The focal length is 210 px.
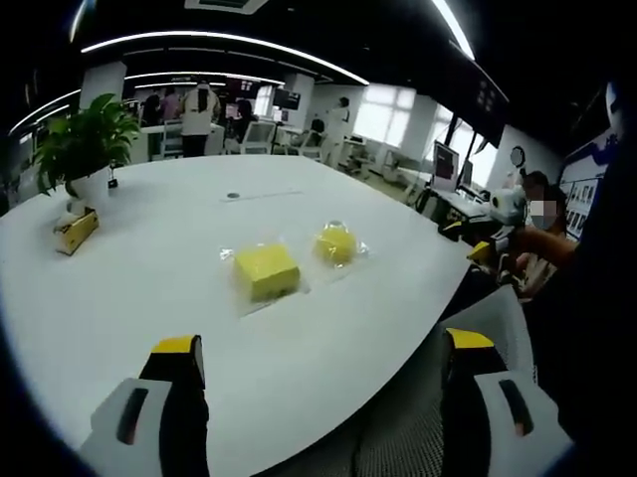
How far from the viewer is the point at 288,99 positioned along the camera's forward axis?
317.8 centimetres

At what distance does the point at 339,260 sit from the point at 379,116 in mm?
5568

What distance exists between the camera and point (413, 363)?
273 mm

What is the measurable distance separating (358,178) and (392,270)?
4.395 meters

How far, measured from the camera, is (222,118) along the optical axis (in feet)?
8.996

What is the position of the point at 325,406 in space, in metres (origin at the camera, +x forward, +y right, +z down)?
(0.183, 0.004, 0.190)

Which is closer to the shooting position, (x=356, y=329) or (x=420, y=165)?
(x=356, y=329)

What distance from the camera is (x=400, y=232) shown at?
633 mm

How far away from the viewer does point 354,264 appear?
1.422 feet

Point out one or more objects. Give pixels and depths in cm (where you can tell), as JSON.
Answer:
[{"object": "small yellow box", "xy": [76, 231]}, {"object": "square block", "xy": [266, 270], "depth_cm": 29.8}, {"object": "potted plant", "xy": [85, 150]}, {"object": "rounder block", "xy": [337, 244], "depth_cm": 41.3}, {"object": "mesh chair", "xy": [418, 417]}, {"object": "large white table", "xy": [119, 298]}]

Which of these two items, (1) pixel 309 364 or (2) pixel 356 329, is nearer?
(1) pixel 309 364

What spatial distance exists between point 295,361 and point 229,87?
358.5 centimetres

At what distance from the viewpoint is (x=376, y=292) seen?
1.221 ft

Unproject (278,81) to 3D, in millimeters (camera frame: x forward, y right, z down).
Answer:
(5251, -1397, -5013)

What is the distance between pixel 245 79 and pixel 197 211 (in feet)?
10.793

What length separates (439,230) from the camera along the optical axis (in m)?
0.722

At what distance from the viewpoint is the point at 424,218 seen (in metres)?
0.820

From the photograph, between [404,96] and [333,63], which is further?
[404,96]
